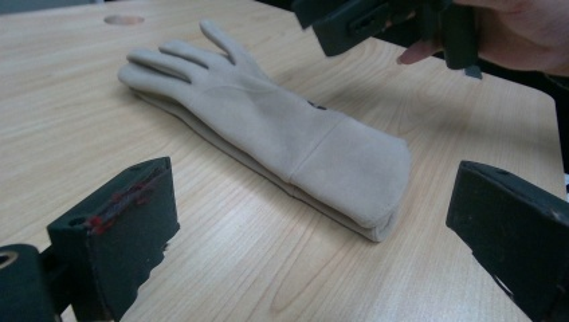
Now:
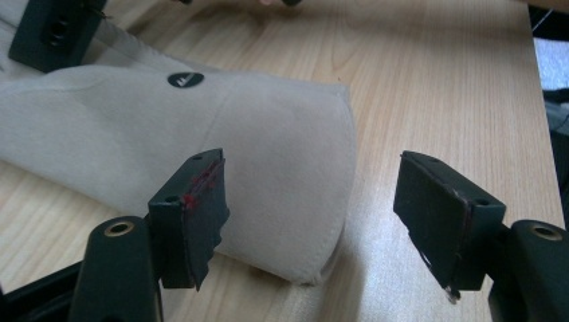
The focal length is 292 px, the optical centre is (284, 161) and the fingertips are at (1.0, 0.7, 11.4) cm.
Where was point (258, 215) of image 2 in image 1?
[348, 183]
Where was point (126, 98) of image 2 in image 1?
[282, 104]
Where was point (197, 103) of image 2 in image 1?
[324, 118]
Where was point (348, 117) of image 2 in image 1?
[408, 157]
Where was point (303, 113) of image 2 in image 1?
[381, 143]
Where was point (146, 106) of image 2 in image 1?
[293, 111]
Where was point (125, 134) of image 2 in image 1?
[275, 123]
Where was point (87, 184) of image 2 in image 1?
[248, 143]
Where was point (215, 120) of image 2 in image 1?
[332, 129]
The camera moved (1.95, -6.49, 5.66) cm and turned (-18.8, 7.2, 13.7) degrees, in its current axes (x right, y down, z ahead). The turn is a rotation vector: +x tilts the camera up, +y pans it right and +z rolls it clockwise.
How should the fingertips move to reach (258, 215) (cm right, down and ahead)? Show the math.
Same point in image 1: (348, 183)
Lens distortion: small
Corrected for the turn = (348, 183) rotated by (18.8, -7.2, -13.7) degrees = (304, 75)
Parallax in y = 75 - 215 = -140 px
Pixels from centre = 75 - 161 = -86 px
Depth = (focal length · move down - pixels from centre · move ahead) / parallax = (292 · (-6.49) - (-86) · 5.66) / (-140) = (-1895.08 - (-486.76)) / (-140) = -1408.32 / (-140) = 10.1 cm
Right of the camera = (x - centre x) · depth / focal length = (258 - 284) · 10.1 / 292 = -0.9 cm
Down from the camera = (y - centre y) · depth / focal length = (215 - 161) · 10.1 / 292 = 1.9 cm
Offset = (right, down, depth) - fingertips = (-0.9, 1.9, 10.1) - (1.0, 0.7, 11.4) = (-1.9, 1.2, -1.3) cm
Between the fingers? yes
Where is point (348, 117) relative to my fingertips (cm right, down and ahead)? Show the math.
Same point in image 1: (408, 157)
Lens distortion: small
Corrected for the turn = (408, 157) rotated by (18.8, -7.2, -13.7) degrees = (358, 34)
Parallax in y = 34 - 117 = -83 px
Pixels from centre = 34 - 161 = -127 px
Depth = (focal length · move down - pixels from centre · move ahead) / parallax = (292 · (-6.49) - (-127) · 5.66) / (-83) = (-1895.08 - (-718.82)) / (-83) = -1176.26 / (-83) = 14.2 cm
Right of the camera = (x - centre x) · depth / focal length = (348 - 284) · 14.2 / 292 = 3.1 cm
Down from the camera = (y - centre y) · depth / focal length = (117 - 161) · 14.2 / 292 = -2.1 cm
Offset = (right, down, depth) - fingertips = (3.1, -2.1, 14.2) - (1.0, 0.7, 11.4) = (2.1, -2.8, 2.8) cm
Between the fingers? no
